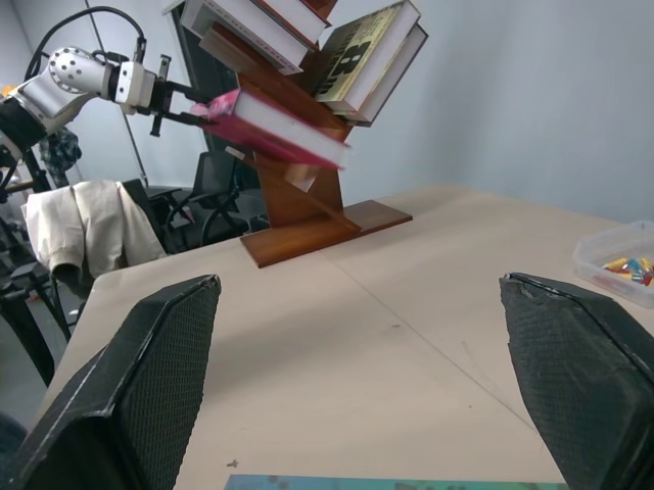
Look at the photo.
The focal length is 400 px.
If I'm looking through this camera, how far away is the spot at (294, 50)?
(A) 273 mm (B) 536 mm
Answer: (B) 536 mm
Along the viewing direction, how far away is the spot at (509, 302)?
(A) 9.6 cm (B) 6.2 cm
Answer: (A) 9.6 cm
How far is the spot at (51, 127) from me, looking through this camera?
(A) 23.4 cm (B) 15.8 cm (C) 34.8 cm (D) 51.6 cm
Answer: (D) 51.6 cm
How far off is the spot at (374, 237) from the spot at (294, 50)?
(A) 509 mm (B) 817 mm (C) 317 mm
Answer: (C) 317 mm
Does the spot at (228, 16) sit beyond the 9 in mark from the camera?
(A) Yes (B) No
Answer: (A) Yes
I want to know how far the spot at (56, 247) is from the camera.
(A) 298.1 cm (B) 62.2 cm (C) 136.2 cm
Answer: (C) 136.2 cm
